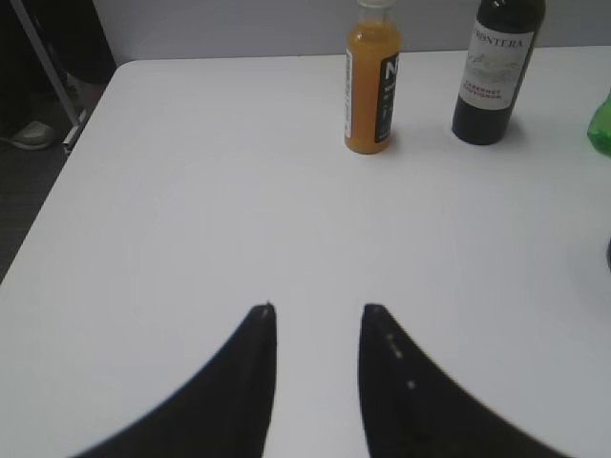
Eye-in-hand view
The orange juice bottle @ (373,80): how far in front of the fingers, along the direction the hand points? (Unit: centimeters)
The orange juice bottle @ (373,80) is 36.3 centimeters ahead.
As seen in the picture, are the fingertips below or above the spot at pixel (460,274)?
In the picture, the fingertips are below the spot at pixel (460,274).
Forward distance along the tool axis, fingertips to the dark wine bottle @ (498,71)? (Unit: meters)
Roughly 0.366 meters ahead of the tips.
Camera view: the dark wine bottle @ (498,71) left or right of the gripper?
Right, that's it.
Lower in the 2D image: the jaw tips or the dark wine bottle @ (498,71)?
In the 2D image, the jaw tips appear lower than the dark wine bottle @ (498,71).
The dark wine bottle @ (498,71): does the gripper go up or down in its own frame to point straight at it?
For pointing at the dark wine bottle @ (498,71), the required vertical shift in the gripper's frame is up.
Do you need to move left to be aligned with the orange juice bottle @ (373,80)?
No.
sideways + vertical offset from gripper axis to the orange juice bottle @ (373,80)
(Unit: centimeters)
The in-plane displacement from the gripper axis to the orange juice bottle @ (373,80) amounts to 5.8 centimeters right and 3.7 centimeters up.
